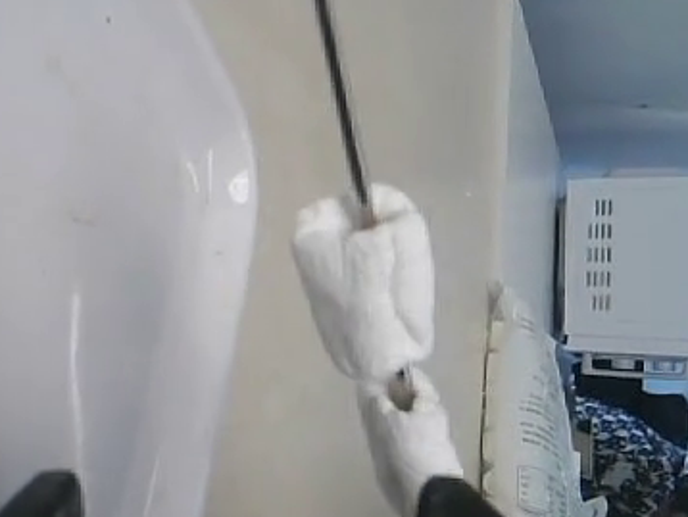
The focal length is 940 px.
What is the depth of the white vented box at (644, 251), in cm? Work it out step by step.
True span ≈ 29.0 cm
Edge pixels: (644, 177), (644, 356)
Span in the image = 356 - 177 = 179 px
Distance = focal length * true span / span in the image = 940 * 29.0 / 179 = 152.3 cm
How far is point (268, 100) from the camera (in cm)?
33.1
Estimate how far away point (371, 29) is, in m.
0.478
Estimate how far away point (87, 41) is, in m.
0.216
